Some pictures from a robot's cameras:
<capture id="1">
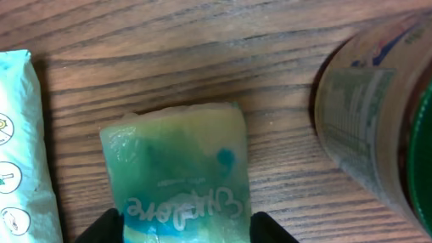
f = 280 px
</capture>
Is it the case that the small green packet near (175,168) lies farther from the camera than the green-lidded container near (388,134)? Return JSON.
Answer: {"estimate": true}
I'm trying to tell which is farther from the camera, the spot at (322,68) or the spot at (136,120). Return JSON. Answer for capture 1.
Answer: {"estimate": "spot at (322,68)"}
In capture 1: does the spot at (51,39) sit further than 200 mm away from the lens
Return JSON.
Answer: {"estimate": false}
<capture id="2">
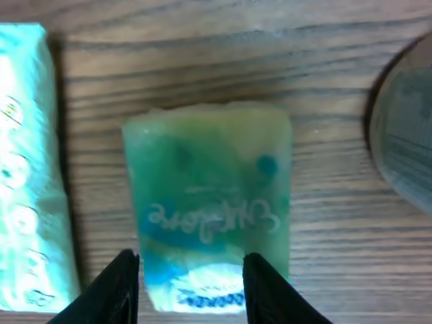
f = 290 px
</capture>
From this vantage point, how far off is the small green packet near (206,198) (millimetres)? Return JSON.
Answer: {"estimate_mm": 91}
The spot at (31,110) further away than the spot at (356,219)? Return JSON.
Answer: {"estimate": false}
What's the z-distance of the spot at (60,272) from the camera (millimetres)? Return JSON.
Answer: {"estimate_mm": 113}
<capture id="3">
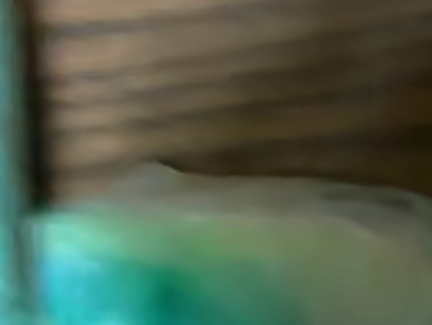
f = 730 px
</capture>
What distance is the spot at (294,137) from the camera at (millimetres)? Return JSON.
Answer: {"estimate_mm": 110}
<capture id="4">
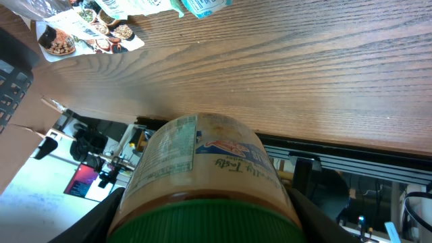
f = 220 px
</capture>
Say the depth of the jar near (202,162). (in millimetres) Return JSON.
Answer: {"estimate_mm": 76}
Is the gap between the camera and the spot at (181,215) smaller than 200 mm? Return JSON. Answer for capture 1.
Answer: {"estimate": true}
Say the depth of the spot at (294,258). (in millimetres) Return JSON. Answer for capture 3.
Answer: {"estimate_mm": 91}
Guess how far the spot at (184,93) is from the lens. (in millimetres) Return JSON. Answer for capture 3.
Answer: {"estimate_mm": 115}
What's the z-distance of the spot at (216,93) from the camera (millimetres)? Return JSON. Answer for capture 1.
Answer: {"estimate_mm": 121}
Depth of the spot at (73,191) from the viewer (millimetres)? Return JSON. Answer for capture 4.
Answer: {"estimate_mm": 3263}
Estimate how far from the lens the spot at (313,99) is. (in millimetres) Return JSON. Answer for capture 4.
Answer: {"estimate_mm": 238}
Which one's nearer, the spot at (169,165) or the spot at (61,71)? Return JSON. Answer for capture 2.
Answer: {"estimate": "spot at (169,165)"}
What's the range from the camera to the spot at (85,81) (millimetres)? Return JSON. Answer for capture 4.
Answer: {"estimate_mm": 449}
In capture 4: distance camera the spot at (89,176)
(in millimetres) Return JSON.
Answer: {"estimate_mm": 3365}
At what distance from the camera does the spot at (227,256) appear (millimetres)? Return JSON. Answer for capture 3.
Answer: {"estimate_mm": 93}
